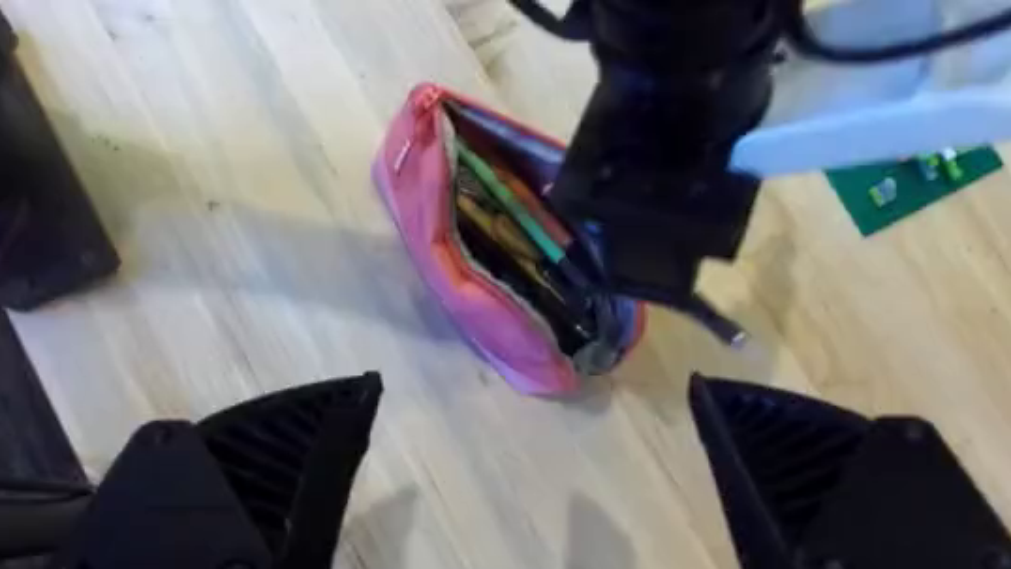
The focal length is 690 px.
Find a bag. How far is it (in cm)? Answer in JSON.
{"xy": [465, 166], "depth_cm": 45.6}
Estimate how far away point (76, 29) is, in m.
0.48
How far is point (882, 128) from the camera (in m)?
0.20
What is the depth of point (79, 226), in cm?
43.9
